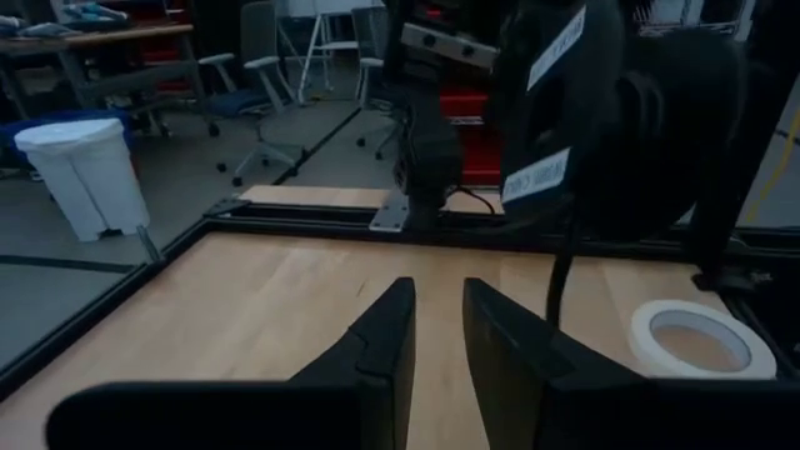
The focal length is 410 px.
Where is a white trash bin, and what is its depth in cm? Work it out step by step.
Position in the image: (79, 149)
Edges: (66, 122), (97, 233)
Size in pixels = sqrt((97 - 66)**2 + (233 - 122)**2) = 115 px
Actual size ~ 60.6 cm
Distance = focal length * actual size / size in pixels = 410 * 60.6 / 115 = 216.1 cm
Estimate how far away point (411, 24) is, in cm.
20.1
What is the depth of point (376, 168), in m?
2.965
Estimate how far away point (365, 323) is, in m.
0.077
